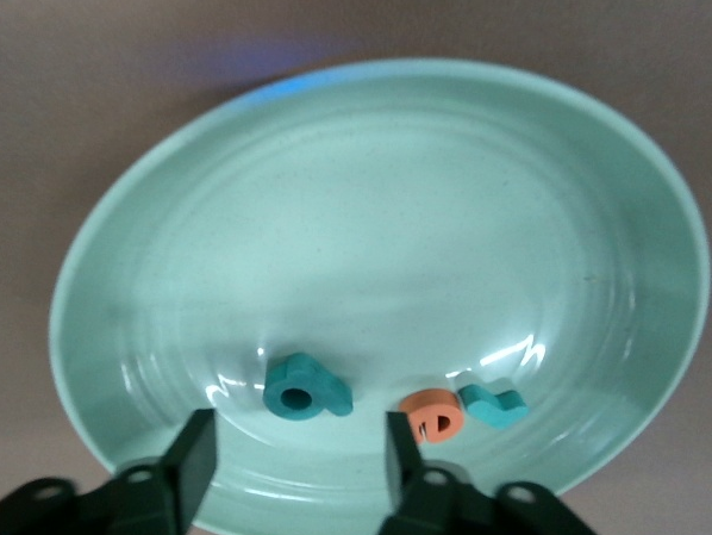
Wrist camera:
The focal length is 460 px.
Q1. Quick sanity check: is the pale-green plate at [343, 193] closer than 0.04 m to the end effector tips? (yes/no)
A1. No.

